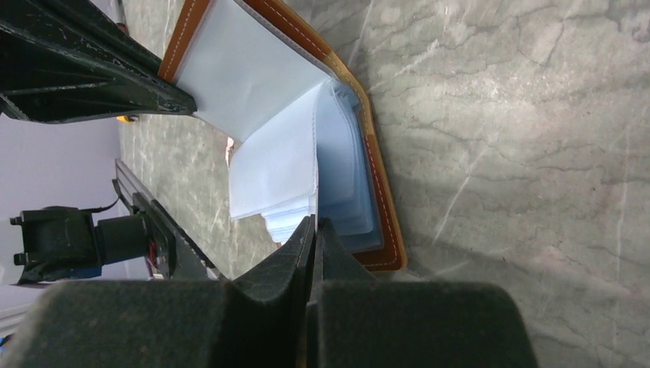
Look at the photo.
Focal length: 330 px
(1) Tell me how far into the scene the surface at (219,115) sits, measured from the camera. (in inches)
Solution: ~7.6 in.
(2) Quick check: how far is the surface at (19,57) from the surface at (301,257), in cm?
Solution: ~16.5 cm.
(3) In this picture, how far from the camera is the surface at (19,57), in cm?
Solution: ~15.0 cm.
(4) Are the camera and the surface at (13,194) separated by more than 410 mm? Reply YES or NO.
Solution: YES.
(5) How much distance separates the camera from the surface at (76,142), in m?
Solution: ~0.638 m.
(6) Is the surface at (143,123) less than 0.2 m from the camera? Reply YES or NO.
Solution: NO.
